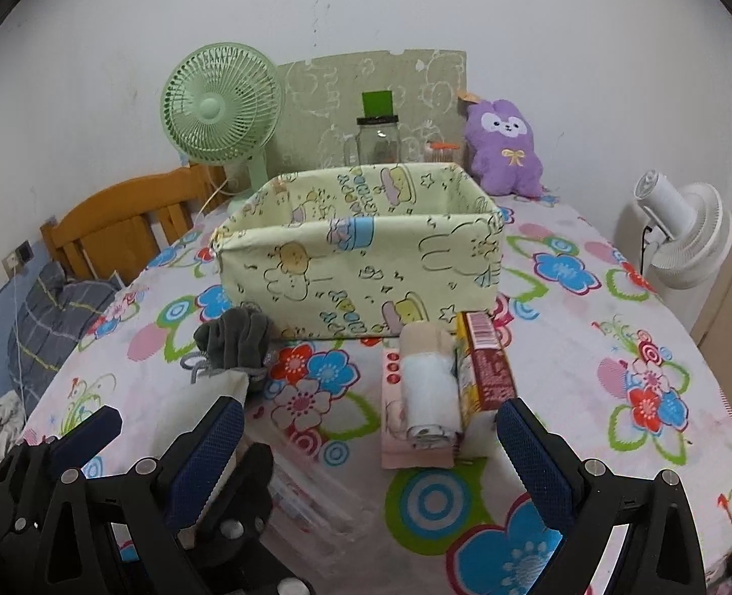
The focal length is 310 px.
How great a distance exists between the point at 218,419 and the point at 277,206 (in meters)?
0.25

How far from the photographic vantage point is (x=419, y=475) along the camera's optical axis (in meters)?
0.15

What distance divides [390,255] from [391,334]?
6.9 cm

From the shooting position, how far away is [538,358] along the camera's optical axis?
0.20m

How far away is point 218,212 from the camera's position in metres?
0.57

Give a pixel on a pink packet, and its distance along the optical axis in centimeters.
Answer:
(395, 370), 20.0 centimeters

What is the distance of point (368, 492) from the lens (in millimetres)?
141

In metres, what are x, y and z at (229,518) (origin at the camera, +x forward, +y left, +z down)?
(0.068, 0.041, 0.064)

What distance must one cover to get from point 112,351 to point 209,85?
386 millimetres

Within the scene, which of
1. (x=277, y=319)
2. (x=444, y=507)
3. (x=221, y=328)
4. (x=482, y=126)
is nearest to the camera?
(x=444, y=507)

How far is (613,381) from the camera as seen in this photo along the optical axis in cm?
16.9

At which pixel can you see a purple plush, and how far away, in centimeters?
(504, 148), 46.1 centimeters

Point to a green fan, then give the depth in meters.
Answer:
(217, 112), 0.369 meters

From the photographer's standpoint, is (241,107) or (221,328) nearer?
(221,328)

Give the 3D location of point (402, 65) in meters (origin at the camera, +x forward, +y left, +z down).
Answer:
(0.494, -0.071, -0.466)

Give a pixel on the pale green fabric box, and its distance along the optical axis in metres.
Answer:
(361, 258), 0.193 metres

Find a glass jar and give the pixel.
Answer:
(377,140)

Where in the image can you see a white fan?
(685, 239)

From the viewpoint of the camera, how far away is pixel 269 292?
0.21 m

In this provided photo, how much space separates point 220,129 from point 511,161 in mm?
474

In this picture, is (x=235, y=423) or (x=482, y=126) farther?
(x=482, y=126)

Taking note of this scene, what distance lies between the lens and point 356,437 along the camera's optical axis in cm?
17.1

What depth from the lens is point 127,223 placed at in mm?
702
